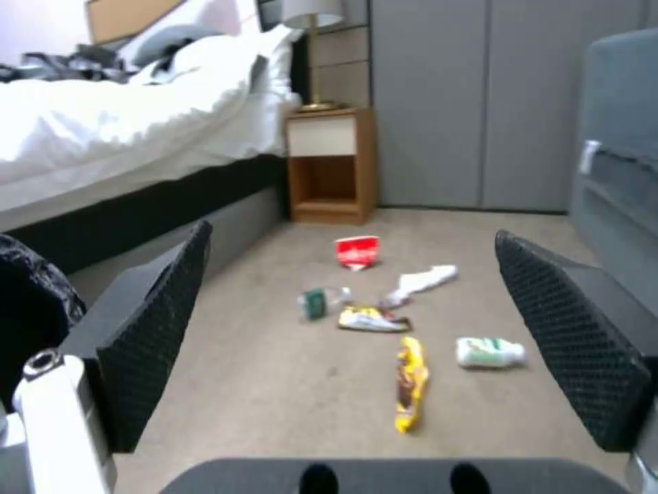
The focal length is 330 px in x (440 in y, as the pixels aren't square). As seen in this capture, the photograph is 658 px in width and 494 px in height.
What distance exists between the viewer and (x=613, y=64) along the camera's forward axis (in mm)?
1180

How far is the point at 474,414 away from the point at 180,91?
3.624ft

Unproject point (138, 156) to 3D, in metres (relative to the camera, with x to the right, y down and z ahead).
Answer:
(-0.540, -0.193, 0.946)

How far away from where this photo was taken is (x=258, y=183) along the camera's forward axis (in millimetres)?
1547

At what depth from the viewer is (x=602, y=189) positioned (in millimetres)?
1002

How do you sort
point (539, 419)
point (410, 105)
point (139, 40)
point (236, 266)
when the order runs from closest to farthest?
point (539, 419)
point (236, 266)
point (410, 105)
point (139, 40)

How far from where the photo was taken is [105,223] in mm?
929

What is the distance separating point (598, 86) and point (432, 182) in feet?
2.345

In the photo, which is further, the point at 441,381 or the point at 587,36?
the point at 587,36

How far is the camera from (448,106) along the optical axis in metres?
1.609

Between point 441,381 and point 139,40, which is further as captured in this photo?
point 139,40

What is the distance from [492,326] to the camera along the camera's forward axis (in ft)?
2.743

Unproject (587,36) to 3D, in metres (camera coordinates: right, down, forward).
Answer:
(1.051, -0.645, 1.339)

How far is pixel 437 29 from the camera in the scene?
1.555 meters

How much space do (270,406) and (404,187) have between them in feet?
4.329

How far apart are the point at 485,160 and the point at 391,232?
546 millimetres

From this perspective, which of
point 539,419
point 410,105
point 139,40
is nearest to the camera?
point 539,419

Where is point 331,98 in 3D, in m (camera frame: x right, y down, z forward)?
(0.015, -0.608, 1.817)

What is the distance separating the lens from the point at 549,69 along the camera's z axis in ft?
4.632

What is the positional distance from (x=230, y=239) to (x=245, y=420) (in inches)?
31.64

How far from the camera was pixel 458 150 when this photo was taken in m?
1.634

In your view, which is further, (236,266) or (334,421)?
(236,266)

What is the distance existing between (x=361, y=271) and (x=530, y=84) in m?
1.013
